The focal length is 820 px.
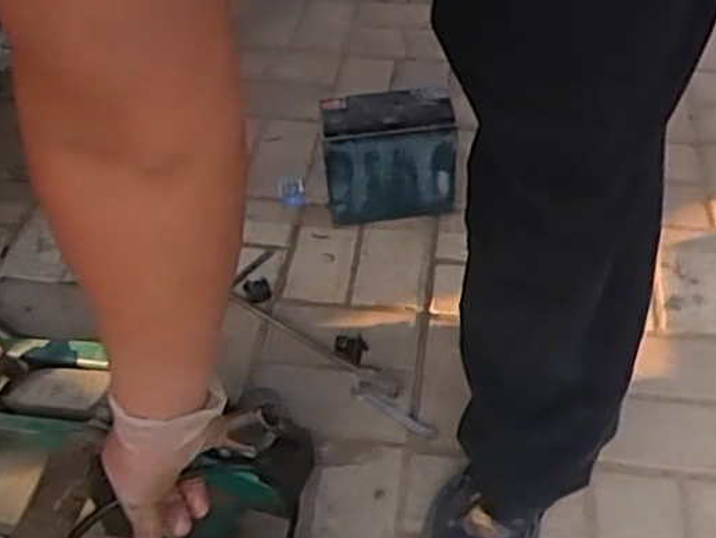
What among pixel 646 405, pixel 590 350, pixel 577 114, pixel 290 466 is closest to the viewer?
pixel 577 114

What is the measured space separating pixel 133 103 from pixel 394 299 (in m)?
0.739

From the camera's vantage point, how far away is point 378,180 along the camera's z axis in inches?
42.34

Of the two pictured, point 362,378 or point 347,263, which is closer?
point 362,378

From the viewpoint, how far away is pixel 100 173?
1.116 feet

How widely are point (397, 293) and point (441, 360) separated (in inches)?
4.40

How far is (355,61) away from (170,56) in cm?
108.1

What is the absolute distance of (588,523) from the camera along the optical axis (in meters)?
0.831

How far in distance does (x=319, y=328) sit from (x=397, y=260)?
157 mm

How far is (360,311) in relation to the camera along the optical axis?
1016 millimetres

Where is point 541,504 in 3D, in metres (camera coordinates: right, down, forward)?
(0.175, 0.224, 0.772)

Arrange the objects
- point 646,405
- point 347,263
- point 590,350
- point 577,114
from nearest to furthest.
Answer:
point 577,114 → point 590,350 → point 646,405 → point 347,263

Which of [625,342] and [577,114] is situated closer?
[577,114]

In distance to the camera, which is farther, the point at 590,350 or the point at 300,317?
the point at 300,317

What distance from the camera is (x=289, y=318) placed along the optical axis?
1013 mm

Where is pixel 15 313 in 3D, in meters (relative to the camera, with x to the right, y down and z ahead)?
(-0.415, 0.054, 1.010)

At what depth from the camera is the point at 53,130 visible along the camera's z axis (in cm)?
33.1

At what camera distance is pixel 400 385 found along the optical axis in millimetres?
953

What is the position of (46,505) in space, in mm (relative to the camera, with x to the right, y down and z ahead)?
(-217, 165, 577)

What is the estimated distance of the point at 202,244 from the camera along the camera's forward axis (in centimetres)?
38.2

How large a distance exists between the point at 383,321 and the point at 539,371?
1.136 feet

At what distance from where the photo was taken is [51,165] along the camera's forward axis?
1.141 feet

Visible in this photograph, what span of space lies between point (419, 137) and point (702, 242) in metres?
0.413
